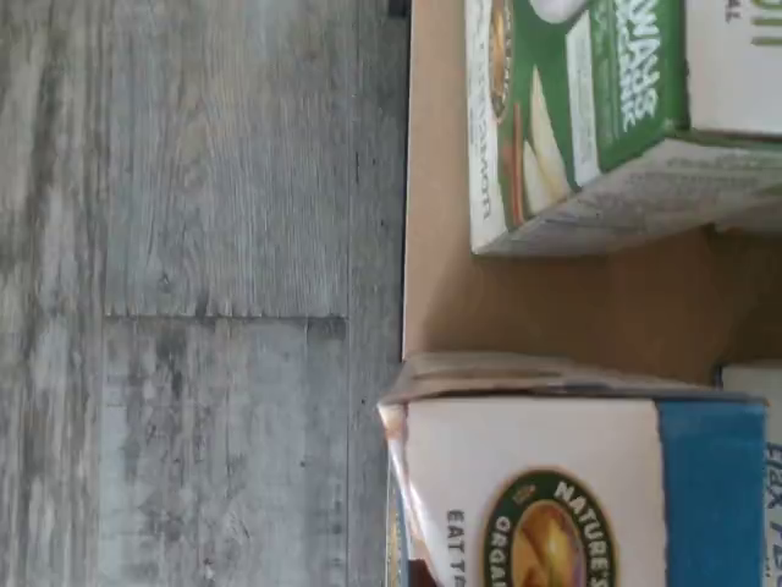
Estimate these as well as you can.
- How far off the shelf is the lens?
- 33.2 centimetres
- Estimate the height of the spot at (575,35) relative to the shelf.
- 16.1 centimetres
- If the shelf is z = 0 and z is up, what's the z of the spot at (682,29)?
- 20.2 centimetres
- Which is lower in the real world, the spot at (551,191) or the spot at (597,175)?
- the spot at (551,191)
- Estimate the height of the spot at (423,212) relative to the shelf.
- 0.0 centimetres
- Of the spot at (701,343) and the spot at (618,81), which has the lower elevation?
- the spot at (701,343)
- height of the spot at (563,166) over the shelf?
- 14.5 centimetres
